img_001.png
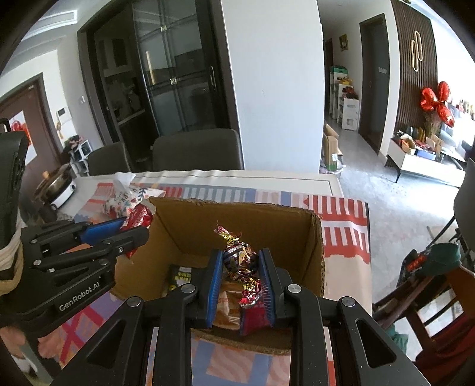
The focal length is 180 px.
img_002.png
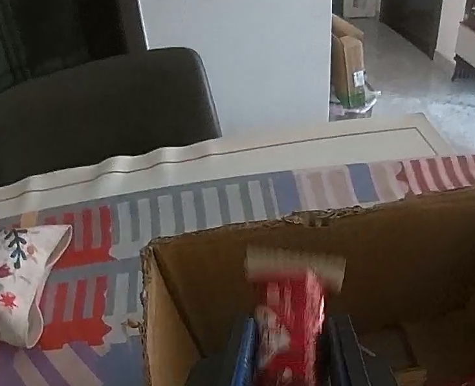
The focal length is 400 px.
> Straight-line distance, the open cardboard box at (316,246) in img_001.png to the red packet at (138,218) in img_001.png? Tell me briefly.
~7 inches
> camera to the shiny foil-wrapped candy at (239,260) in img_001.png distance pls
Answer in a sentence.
The camera is 4 inches from the shiny foil-wrapped candy at (239,260) in img_001.png.
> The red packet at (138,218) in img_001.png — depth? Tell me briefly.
Maybe 6 inches.
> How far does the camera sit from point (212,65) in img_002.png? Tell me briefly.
Maybe 49 inches.
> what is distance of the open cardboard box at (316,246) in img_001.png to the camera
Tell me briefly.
Depth: 7 inches.
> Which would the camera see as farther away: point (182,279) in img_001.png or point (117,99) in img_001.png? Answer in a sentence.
Point (117,99) in img_001.png lies farther out.
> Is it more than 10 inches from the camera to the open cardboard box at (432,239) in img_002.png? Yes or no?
No.
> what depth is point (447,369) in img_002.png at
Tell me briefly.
Roughly 10 inches from the viewpoint.
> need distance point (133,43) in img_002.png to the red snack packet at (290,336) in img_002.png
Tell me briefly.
Around 48 inches, point to point.
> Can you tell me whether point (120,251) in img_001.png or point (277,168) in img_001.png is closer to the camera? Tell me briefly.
point (120,251) in img_001.png
